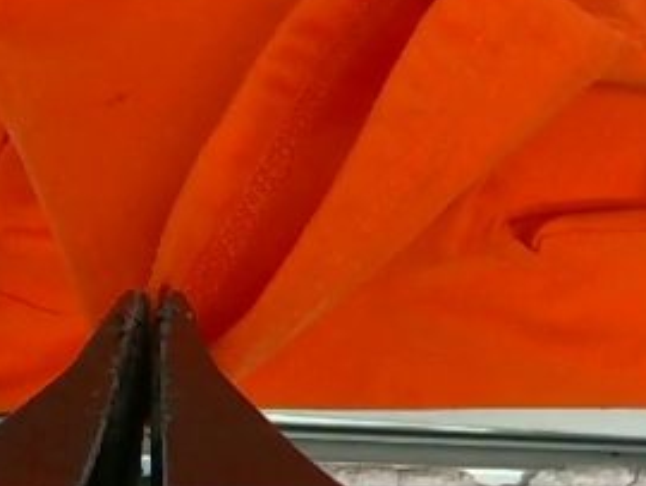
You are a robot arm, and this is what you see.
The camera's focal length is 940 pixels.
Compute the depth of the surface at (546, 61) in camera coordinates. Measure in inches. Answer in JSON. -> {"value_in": 9.3}
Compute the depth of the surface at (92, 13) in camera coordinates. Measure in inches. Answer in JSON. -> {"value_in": 9.9}
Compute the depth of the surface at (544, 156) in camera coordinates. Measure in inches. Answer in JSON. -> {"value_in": 13.7}
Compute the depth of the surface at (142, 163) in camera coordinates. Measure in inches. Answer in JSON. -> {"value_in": 9.1}
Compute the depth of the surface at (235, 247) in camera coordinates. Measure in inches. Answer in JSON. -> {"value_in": 7.5}
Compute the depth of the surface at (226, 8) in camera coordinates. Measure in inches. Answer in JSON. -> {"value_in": 10.2}
